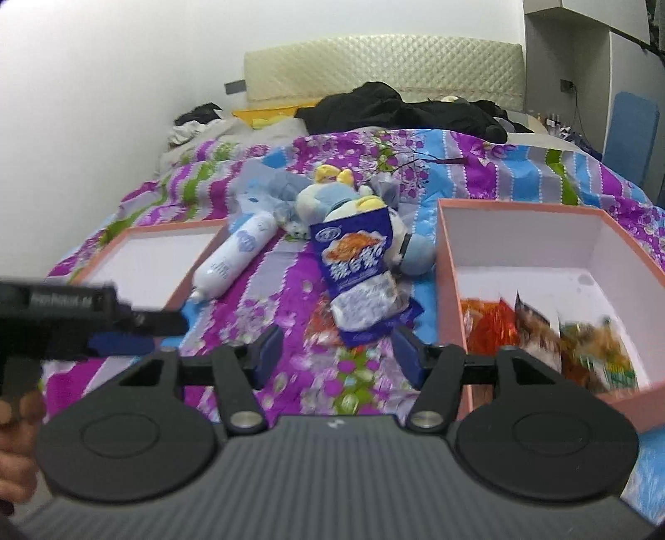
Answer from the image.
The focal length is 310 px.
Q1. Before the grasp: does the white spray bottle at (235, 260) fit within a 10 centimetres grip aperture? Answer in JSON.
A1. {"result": true}

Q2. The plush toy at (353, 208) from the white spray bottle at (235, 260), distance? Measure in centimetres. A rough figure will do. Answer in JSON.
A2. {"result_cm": 21}

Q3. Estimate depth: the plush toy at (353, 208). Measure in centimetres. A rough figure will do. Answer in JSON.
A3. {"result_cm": 45}

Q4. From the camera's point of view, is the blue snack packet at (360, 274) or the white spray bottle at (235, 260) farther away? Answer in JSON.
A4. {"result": "white spray bottle"}

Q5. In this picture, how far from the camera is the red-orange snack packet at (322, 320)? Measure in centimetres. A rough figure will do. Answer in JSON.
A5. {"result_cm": 40}

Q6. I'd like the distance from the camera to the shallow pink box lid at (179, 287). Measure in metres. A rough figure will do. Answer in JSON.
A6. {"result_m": 0.44}

